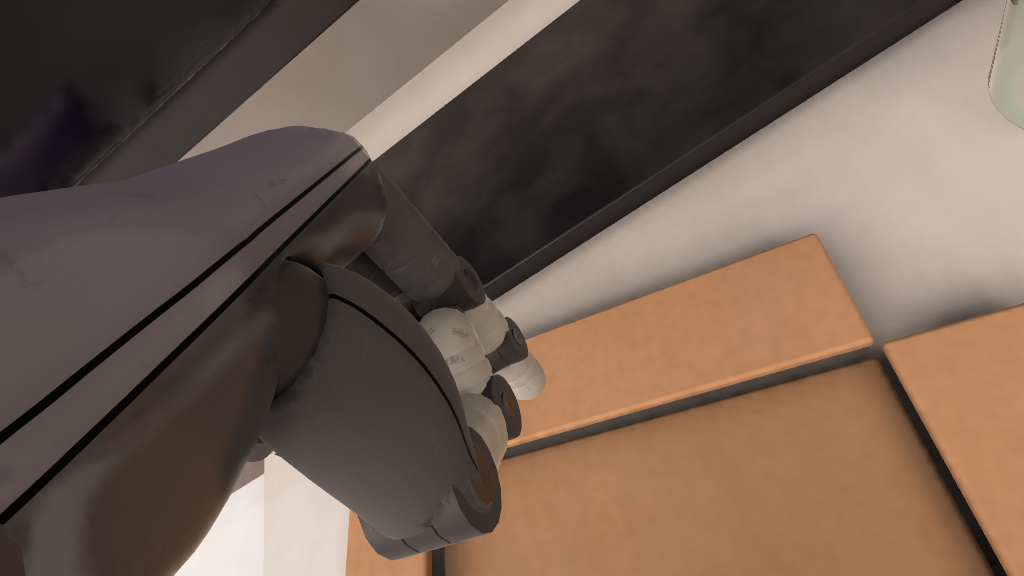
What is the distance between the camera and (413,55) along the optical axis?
1.242m

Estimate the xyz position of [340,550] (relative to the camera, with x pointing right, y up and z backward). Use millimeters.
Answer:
(-94, -144, -286)

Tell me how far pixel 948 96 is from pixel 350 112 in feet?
4.191

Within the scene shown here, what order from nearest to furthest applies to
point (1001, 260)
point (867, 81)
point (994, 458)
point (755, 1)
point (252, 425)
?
point (252, 425) → point (994, 458) → point (1001, 260) → point (867, 81) → point (755, 1)

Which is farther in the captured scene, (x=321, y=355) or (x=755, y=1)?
(x=755, y=1)

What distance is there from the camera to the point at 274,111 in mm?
1246

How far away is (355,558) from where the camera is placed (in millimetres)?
255

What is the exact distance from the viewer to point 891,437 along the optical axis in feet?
0.591

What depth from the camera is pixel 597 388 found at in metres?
0.229

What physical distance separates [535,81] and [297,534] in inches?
12.74

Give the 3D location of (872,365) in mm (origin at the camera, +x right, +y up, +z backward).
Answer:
(133, -29, -192)

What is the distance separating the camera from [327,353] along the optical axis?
7.3cm

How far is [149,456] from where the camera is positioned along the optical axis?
0.049 meters

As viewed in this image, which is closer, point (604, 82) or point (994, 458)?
point (994, 458)

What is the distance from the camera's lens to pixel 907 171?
22.2cm

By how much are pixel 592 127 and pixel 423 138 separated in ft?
0.481

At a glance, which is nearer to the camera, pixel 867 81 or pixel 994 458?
pixel 994 458

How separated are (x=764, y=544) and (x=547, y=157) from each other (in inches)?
8.91

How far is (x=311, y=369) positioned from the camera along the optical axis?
0.072 meters

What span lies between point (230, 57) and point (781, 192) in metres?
0.309

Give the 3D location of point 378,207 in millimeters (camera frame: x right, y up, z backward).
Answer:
(-28, 17, -110)

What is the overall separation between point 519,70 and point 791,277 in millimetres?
248

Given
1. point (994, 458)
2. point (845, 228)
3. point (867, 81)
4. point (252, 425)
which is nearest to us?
point (252, 425)
